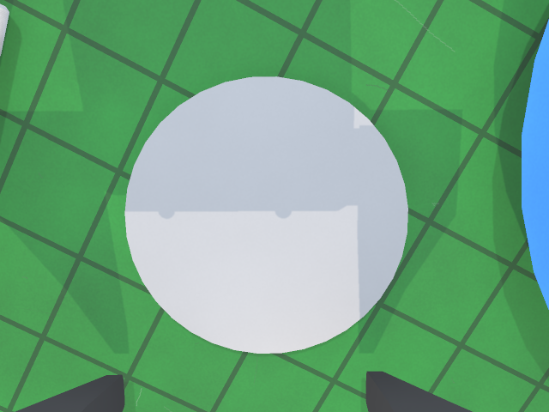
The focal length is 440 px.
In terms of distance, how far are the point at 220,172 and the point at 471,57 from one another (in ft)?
0.27

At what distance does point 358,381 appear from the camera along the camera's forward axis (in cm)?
15.1

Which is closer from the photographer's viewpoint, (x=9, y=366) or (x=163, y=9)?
(x=163, y=9)

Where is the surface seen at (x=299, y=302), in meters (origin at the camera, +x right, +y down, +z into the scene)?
(0.008, 0.031, 0.142)

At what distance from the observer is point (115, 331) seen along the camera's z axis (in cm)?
14.8

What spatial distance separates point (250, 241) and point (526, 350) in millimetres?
100

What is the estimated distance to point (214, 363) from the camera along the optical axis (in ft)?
0.49

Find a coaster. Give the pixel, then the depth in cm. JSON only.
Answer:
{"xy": [266, 215], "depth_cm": 13.7}

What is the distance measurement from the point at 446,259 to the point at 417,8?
3.05 inches

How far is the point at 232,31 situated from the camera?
13.1 centimetres

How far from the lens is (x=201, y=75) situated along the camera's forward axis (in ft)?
0.44

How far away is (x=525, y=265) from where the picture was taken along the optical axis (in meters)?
0.14

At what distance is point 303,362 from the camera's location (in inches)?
5.90

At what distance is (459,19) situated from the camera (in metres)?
0.13

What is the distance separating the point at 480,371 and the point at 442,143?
78 millimetres

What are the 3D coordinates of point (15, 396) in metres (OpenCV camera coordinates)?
(-0.089, 0.065, 0.153)

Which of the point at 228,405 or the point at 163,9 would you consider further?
the point at 228,405
